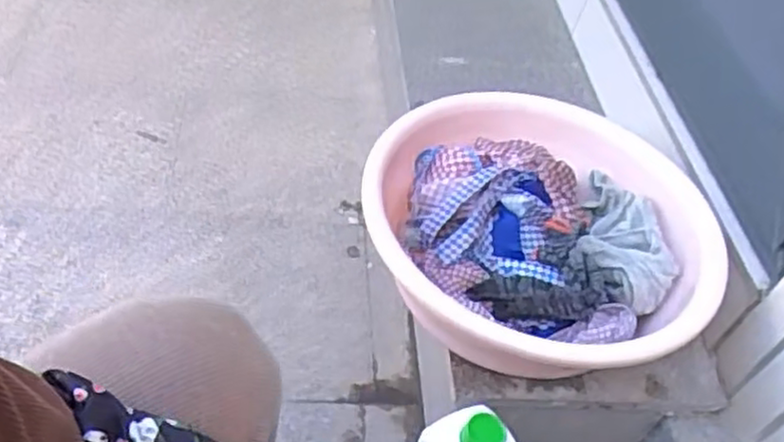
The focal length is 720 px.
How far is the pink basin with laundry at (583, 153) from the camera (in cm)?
78.5
